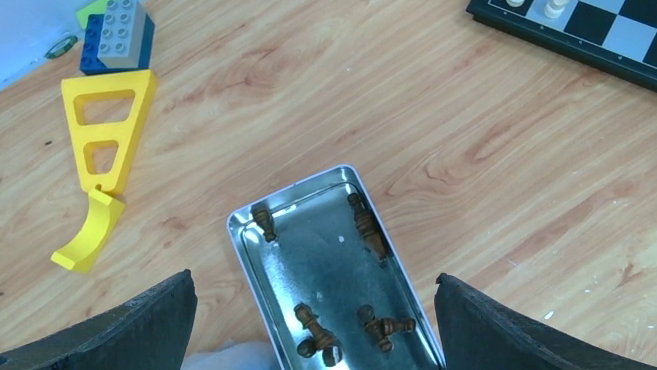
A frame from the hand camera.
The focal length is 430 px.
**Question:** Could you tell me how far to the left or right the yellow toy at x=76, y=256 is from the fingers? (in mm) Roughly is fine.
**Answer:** left by 220 millimeters

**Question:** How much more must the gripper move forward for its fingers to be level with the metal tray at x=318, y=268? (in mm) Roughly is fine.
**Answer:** approx. 137 millimeters

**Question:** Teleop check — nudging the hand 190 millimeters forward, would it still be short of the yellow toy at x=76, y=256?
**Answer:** nope

